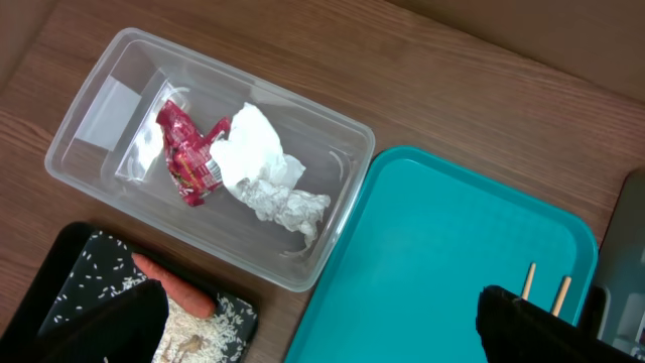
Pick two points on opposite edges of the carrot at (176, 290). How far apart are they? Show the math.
Physical size ≈ 12.2 cm
Edges: (135, 264), (214, 314)
Size in pixels = sqrt((214 - 135)^2 + (314 - 264)^2) = 93 px
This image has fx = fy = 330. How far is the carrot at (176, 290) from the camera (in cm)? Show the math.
Distance from the camera = focal length * physical size / size in pixels = 330 * 12.2 / 93 = 43.3 cm
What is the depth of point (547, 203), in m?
0.429
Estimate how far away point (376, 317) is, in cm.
41.2
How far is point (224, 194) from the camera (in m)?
0.437
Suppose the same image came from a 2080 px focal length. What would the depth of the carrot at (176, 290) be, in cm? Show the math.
Distance from the camera = focal length * physical size / size in pixels = 2080 * 12.2 / 93 = 272.9 cm
